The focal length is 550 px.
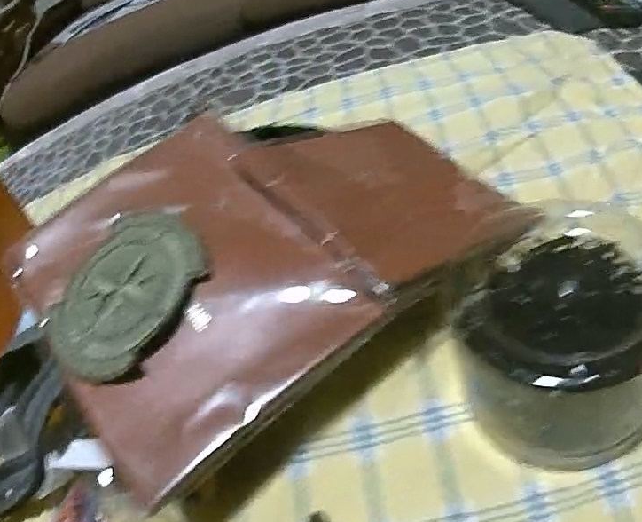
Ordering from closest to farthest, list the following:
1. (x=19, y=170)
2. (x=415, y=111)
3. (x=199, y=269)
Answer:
(x=199, y=269) → (x=415, y=111) → (x=19, y=170)

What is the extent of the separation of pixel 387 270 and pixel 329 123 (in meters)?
0.21

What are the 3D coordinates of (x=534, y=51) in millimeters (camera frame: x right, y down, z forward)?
(159, -177, 396)

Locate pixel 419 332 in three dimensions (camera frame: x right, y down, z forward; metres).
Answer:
(0.044, 0.032, 0.239)

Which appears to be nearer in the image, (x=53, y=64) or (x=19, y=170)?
(x=19, y=170)

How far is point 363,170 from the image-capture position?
0.27m

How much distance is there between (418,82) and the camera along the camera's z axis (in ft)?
1.33

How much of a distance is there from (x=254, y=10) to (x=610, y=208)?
921mm

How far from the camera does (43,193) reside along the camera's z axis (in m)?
0.52

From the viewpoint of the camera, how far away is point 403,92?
399 mm

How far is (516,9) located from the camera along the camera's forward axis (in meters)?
0.48

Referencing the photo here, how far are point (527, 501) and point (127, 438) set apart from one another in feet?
0.51

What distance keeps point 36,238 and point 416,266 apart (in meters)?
0.20

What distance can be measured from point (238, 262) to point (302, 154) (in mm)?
71

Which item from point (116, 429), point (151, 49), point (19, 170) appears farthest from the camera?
point (151, 49)

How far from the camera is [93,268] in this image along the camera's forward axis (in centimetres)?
24.8

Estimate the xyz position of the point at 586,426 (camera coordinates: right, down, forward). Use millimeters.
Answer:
(85, 51, 154)

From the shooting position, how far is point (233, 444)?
0.19 meters

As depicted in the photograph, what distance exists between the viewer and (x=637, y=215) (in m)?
0.25

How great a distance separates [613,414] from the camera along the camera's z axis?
0.495 feet

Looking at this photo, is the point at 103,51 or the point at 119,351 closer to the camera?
the point at 119,351

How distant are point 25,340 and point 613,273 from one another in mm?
263

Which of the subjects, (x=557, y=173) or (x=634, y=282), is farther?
(x=557, y=173)
